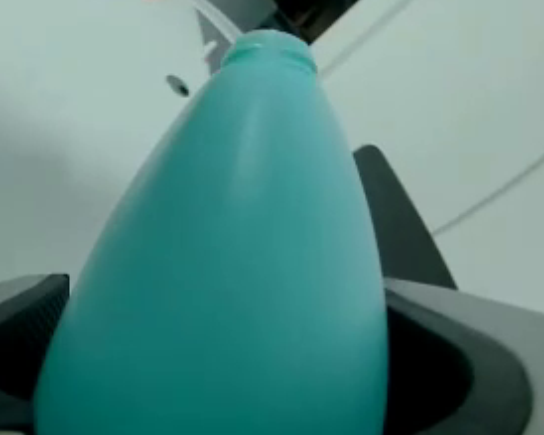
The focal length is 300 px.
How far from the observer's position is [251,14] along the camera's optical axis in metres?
0.60

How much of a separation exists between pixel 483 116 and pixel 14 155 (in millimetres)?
708

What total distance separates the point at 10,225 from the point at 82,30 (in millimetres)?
398

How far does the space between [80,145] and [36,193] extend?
9.5cm

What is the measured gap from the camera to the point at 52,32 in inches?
13.18

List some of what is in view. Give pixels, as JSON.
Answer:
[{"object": "teal spray bottle", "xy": [225, 267]}]

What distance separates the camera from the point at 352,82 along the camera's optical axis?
660mm

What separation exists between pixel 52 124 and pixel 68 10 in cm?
29.9

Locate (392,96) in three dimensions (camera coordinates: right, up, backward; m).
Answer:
(0.264, 0.240, -0.597)

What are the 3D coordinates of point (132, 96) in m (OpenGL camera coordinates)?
(-0.233, 0.195, -0.432)

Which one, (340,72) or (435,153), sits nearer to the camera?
(435,153)

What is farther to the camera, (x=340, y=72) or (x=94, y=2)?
(x=340, y=72)

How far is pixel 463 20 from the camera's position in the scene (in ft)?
1.63

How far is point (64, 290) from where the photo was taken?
9.2 centimetres

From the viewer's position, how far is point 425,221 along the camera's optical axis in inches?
21.18

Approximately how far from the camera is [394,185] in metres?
0.33

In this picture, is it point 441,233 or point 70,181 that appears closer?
point 70,181

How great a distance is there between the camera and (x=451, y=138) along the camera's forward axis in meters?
0.52
